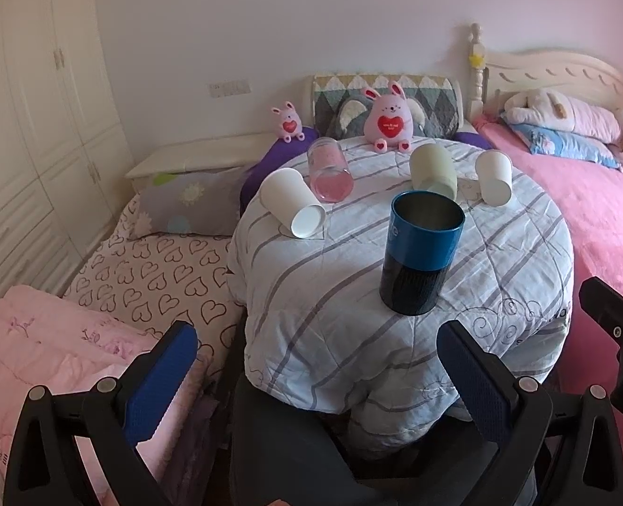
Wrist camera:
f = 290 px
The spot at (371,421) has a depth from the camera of 376 millimetres.
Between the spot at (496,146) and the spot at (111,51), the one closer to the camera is the spot at (496,146).
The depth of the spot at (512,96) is 1041 millimetres.
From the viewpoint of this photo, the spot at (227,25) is 1136 millimetres away.
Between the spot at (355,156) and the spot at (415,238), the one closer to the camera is the spot at (415,238).
